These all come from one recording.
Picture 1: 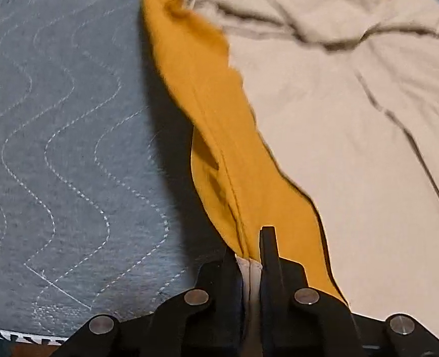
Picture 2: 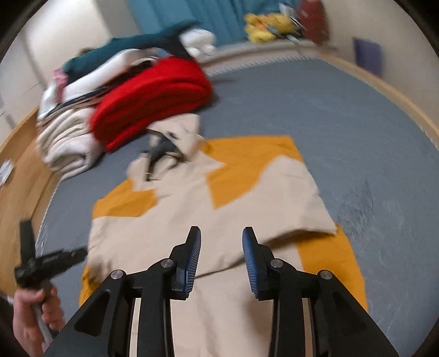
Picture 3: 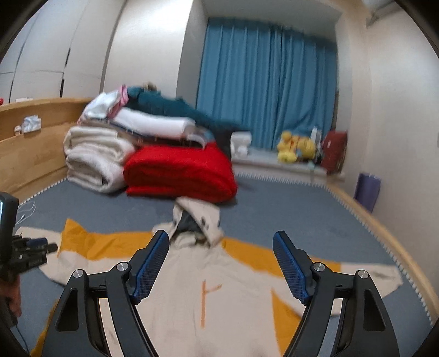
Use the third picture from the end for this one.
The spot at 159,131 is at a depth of 30.4 cm.
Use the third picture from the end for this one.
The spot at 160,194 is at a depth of 28.5 cm.
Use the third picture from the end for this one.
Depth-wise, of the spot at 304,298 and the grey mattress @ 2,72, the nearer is the spot at 304,298.
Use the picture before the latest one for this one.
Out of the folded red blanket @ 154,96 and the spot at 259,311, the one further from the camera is the folded red blanket @ 154,96.
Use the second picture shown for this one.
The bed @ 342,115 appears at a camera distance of 38.0 cm.
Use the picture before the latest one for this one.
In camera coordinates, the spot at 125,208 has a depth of 36.5 cm.
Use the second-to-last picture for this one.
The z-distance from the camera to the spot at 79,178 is 69.9 cm.
